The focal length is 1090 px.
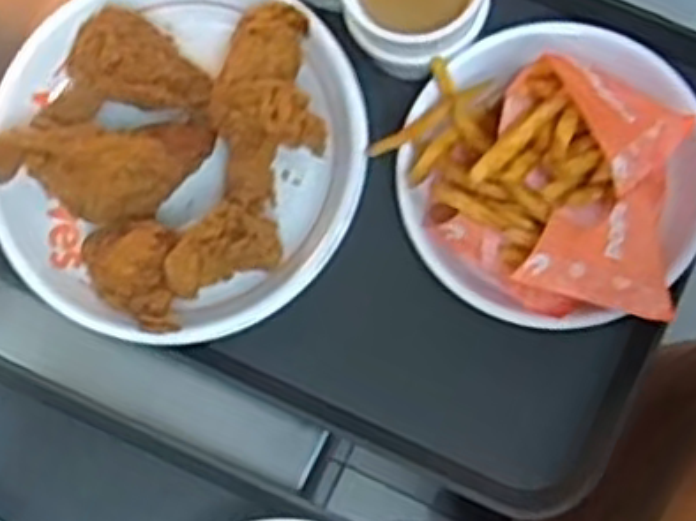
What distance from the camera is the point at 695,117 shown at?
0.608m

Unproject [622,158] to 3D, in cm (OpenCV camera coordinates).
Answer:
(14.3, -5.3, 56.7)

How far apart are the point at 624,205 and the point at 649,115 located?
0.055m

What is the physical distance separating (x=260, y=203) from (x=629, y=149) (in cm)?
20.5

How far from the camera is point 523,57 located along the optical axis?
61.9 cm

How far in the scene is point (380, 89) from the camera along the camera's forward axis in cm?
64.2

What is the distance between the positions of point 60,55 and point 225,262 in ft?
0.566

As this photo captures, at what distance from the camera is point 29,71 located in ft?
2.161

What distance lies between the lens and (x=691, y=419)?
0.618 m

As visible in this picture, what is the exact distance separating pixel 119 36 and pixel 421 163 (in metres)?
0.185

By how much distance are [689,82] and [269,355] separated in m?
0.285

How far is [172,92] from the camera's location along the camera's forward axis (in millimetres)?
619

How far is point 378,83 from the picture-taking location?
642mm

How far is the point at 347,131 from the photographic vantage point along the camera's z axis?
622 mm

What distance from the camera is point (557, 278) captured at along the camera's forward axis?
56.7 centimetres

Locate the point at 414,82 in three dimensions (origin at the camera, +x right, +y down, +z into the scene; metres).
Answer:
(0.039, -0.106, 0.650)

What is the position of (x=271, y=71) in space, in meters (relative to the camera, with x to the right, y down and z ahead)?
(-0.042, -0.103, 0.599)

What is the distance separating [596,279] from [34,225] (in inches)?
12.81
